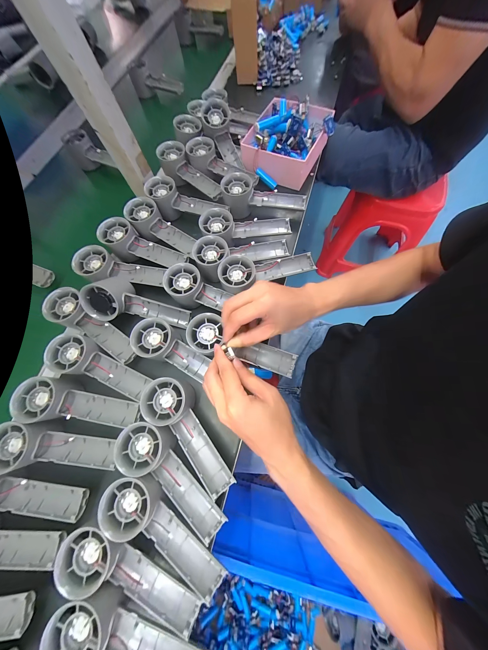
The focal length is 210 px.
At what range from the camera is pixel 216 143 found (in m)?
0.421

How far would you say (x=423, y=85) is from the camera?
0.468m

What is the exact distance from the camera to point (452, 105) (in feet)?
1.665

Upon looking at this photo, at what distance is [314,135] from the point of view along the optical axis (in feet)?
1.321

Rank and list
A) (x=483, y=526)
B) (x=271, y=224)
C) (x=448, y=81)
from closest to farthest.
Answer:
(x=483, y=526), (x=271, y=224), (x=448, y=81)

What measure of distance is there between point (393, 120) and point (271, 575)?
1193mm

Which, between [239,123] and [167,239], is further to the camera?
[239,123]

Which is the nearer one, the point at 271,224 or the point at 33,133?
the point at 271,224

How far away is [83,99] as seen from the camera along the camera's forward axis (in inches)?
11.19

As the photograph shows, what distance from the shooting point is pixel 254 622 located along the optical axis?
0.509m

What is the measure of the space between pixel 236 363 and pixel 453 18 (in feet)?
2.709

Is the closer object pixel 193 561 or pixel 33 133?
pixel 193 561

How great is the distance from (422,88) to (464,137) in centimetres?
23.0

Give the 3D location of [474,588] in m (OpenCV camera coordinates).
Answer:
(0.183, 0.209, 0.163)

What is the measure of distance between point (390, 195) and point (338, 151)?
1.025 feet

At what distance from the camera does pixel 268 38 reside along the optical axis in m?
0.546

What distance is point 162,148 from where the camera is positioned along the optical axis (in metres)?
0.407

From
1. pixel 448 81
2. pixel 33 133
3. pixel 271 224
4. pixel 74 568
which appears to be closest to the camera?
pixel 74 568

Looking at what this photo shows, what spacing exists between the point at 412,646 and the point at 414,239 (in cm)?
102.0

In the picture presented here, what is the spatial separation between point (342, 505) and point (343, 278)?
283 mm

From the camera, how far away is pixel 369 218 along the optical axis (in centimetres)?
83.7

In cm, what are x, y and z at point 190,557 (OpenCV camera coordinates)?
(-6.2, 27.0, 23.9)

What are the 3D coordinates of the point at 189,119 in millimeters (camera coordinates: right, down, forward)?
(-113, -426, 427)
